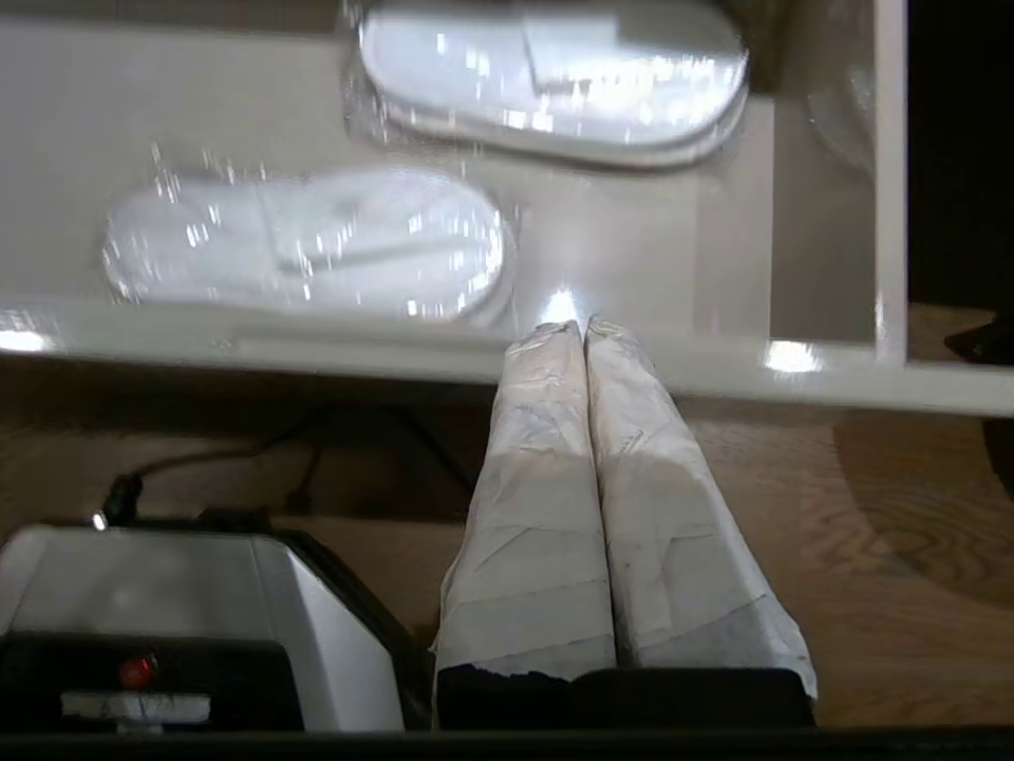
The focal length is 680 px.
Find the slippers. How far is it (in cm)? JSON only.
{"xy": [308, 248], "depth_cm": 43.8}
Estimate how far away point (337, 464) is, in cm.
85.6
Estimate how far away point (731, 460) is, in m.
0.853
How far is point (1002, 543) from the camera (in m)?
0.852
